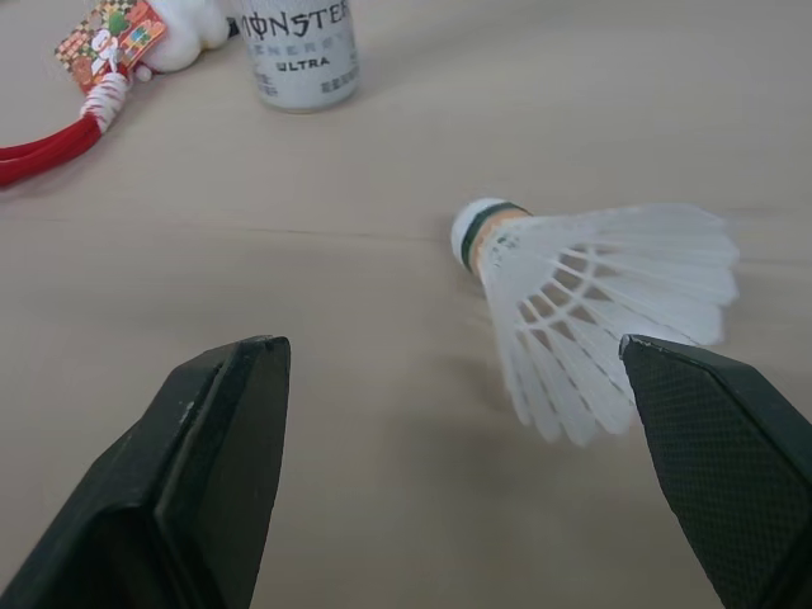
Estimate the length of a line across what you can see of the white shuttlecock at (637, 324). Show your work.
Physical span ≈ 6.3 cm
Endpoints: (492, 320), (722, 327)
Apparent span = √((722 − 492)² + (327 − 320)²) = 230 px
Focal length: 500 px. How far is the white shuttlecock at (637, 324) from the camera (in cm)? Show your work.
Depth = focal length × physical span ÷ apparent span = 500 × 6.3 ÷ 230 = 13.7 cm
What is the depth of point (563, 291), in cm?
14.3
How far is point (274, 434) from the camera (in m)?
0.086
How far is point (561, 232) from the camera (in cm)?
14.9
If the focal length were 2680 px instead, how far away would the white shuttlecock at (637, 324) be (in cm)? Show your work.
Depth = focal length × physical span ÷ apparent span = 2680 × 6.3 ÷ 230 = 73.4 cm
